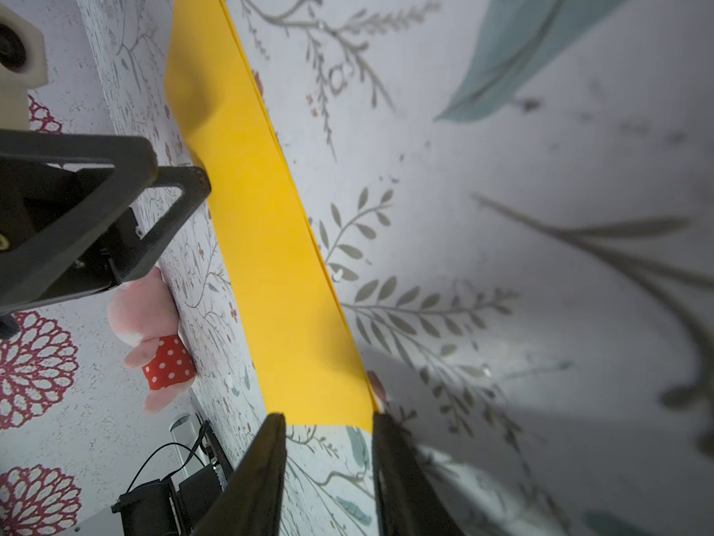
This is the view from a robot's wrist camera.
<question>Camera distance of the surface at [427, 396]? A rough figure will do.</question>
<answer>Around 8 cm.</answer>
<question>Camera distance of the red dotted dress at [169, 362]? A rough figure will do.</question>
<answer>Around 42 cm.</answer>
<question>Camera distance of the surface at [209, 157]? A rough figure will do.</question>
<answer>Around 15 cm.</answer>
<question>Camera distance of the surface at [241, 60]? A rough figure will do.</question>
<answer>Around 10 cm.</answer>
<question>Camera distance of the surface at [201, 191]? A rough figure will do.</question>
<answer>Around 16 cm.</answer>
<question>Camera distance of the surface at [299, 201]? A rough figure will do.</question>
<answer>Around 10 cm.</answer>
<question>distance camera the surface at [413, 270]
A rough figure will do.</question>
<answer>The surface at [413, 270] sits about 7 cm away.</answer>
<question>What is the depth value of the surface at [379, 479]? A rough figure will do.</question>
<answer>Approximately 9 cm.</answer>
